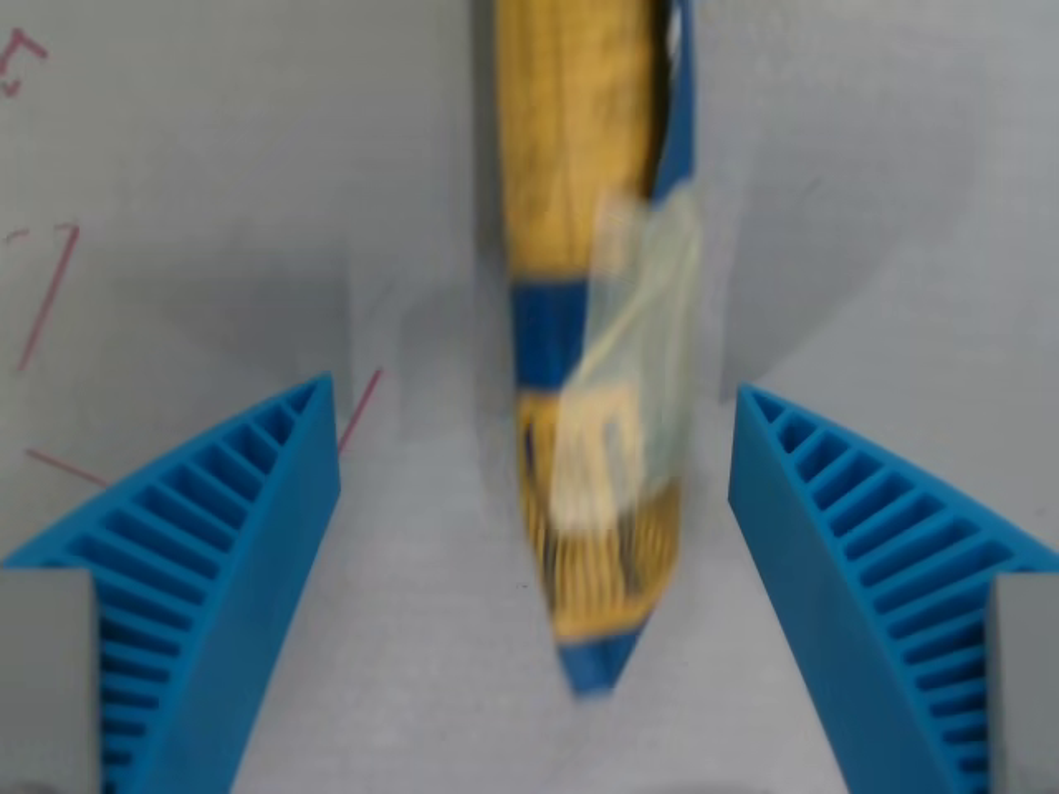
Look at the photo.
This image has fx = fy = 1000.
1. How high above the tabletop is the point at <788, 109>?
~0.0 cm
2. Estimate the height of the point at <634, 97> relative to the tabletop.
~3.6 cm
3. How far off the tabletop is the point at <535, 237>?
~3.6 cm
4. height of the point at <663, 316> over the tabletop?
~3.9 cm
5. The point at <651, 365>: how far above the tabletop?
~4.1 cm
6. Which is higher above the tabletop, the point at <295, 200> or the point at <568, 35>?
The point at <568, 35>
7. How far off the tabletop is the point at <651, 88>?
~3.4 cm
